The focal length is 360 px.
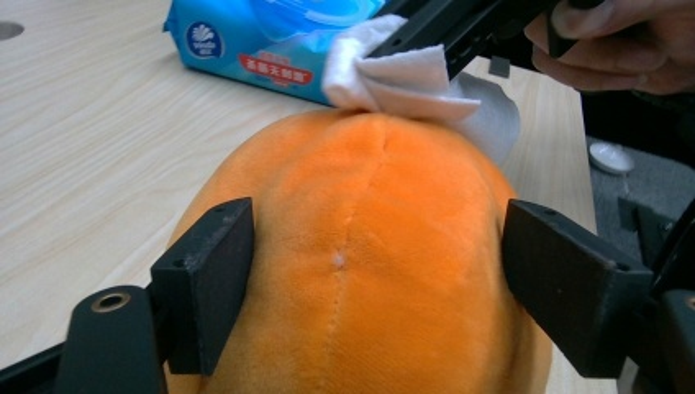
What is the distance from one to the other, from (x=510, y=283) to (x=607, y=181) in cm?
157.6

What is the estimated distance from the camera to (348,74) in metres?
0.099

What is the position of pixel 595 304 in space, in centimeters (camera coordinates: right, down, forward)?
(4.3, 1.9, 6.2)

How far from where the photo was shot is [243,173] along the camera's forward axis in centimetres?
10.5

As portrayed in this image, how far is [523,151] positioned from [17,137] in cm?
35.1

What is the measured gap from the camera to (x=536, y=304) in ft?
0.249

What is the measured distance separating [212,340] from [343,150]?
0.052 meters

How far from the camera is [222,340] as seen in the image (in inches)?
2.76

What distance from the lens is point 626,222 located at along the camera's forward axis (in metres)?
1.196

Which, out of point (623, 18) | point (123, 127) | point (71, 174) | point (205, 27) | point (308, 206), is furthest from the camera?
point (205, 27)

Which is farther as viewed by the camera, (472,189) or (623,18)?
(623,18)

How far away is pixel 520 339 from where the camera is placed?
0.266 feet

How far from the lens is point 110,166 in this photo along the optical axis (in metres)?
0.216

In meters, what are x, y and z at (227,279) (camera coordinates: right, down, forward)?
(-0.025, 0.017, 0.073)

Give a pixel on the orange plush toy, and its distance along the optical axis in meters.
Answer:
(369,263), 0.073 meters

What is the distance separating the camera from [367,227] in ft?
0.249

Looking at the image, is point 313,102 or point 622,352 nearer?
point 622,352

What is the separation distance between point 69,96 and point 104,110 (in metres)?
0.035
